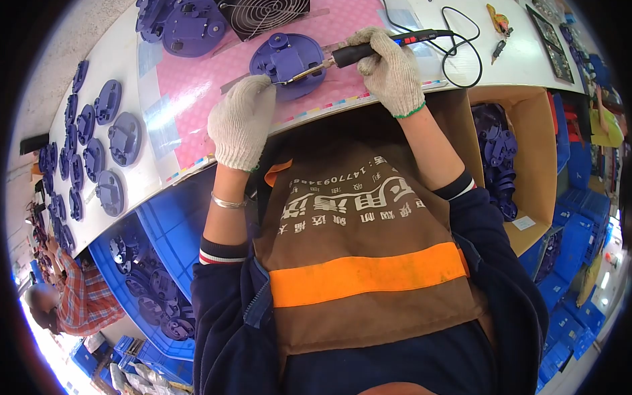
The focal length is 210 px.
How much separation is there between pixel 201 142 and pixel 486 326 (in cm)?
43.1

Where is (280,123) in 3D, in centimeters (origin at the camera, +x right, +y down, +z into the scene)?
(-5.1, -10.7, 28.0)

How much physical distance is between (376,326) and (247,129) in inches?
9.40

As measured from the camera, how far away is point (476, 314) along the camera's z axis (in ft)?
0.391

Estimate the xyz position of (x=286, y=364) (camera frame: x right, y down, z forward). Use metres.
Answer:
(-0.027, 0.145, 0.135)

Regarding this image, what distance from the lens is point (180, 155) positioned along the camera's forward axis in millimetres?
289

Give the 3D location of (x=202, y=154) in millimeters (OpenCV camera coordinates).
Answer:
(-181, -70, 290)

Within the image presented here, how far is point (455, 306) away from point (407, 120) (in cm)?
23.7

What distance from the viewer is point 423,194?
28.1 cm

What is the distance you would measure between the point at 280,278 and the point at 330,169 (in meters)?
0.222

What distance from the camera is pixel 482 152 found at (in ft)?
1.654

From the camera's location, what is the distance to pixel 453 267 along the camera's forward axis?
15.9 cm

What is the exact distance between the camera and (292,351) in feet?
0.466

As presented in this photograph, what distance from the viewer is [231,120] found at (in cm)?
20.7

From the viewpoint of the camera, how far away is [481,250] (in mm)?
184

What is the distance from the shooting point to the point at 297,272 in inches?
7.84
